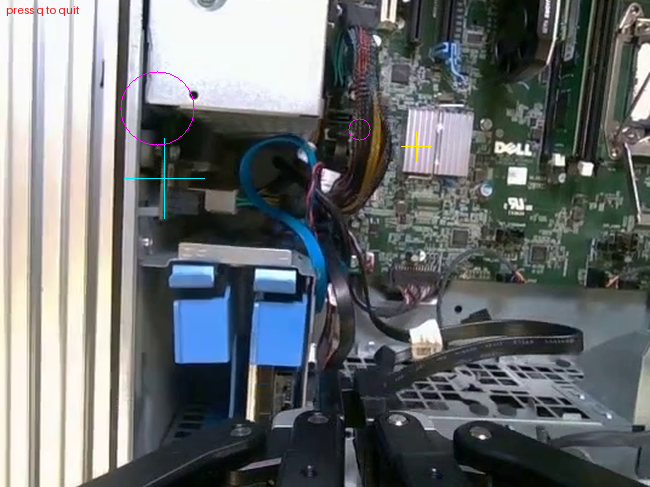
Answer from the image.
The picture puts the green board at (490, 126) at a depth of 32.1 centimeters.
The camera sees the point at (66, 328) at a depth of 33.9 centimeters.
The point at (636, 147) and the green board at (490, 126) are 9.9 centimeters apart.
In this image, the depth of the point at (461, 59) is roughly 31.5 centimeters.
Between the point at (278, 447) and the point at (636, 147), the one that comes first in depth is the point at (278, 447).
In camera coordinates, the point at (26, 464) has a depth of 34.8 centimeters.
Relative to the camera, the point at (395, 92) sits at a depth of 31.5 centimeters.
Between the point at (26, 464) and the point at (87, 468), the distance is 4.5 centimeters.
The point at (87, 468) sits 35.5 centimeters from the camera.
